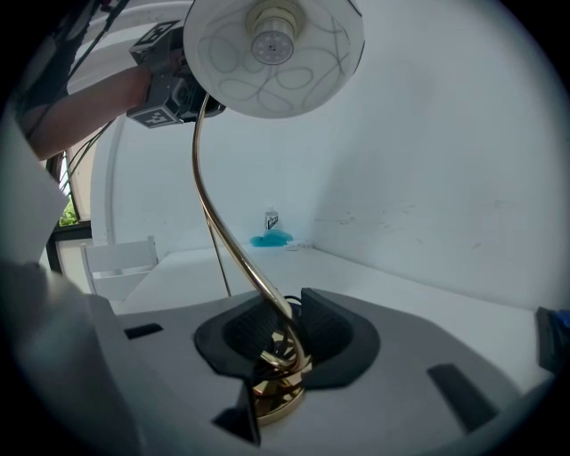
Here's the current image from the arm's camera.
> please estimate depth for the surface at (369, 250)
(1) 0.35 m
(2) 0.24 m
(1) 0.35 m
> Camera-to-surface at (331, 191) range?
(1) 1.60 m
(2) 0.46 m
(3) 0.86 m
(2) 0.46 m
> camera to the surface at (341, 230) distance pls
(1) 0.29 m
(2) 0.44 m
(2) 0.44 m
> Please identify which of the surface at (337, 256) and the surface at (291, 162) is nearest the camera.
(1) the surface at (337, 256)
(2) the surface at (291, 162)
(1) the surface at (337, 256)
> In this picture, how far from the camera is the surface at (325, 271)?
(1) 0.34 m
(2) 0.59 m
(1) 0.34 m
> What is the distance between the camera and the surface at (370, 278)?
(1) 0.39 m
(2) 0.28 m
(2) 0.28 m
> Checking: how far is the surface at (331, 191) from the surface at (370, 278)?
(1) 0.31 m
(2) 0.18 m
(1) 0.31 m
